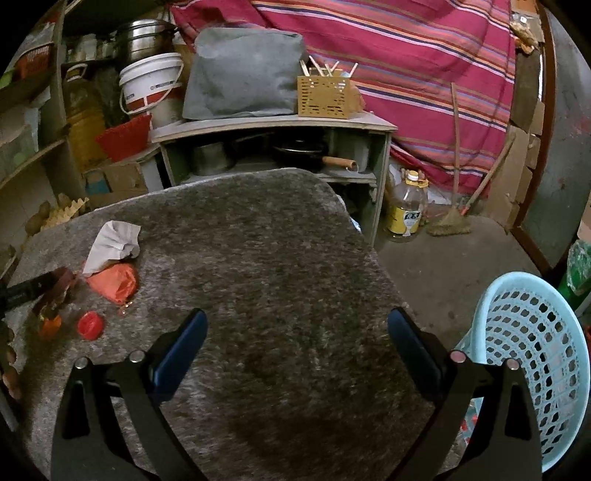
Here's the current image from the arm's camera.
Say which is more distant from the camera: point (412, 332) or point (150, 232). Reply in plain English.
Point (150, 232) is more distant.
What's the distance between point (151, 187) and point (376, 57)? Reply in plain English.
Roughly 103.1 centimetres in a straight line.
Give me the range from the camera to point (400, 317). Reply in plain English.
It's about 9.5 centimetres away.
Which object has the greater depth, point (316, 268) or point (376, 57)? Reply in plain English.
It's point (376, 57).
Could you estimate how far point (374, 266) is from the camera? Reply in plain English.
Roughly 21.5 centimetres.
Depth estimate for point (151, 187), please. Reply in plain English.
The depth is 59.7 centimetres.
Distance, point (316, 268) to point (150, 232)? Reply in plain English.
approx 23.4 centimetres
